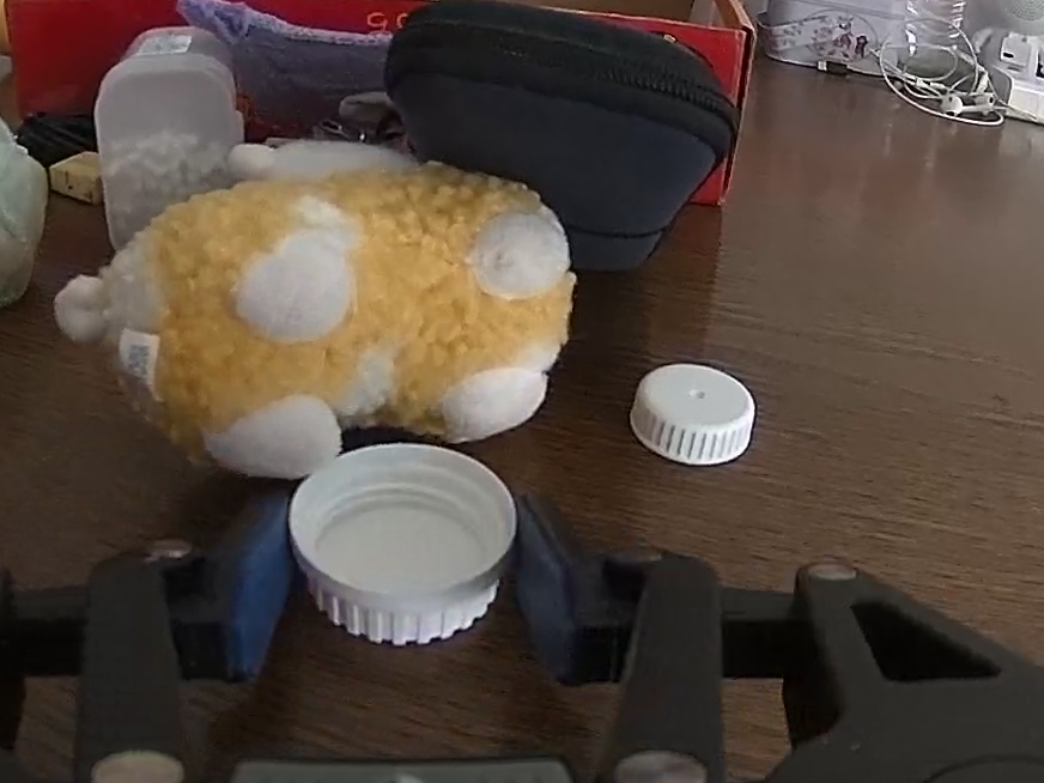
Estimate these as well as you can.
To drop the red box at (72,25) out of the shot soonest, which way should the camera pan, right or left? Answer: right
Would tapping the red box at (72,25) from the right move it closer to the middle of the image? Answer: no
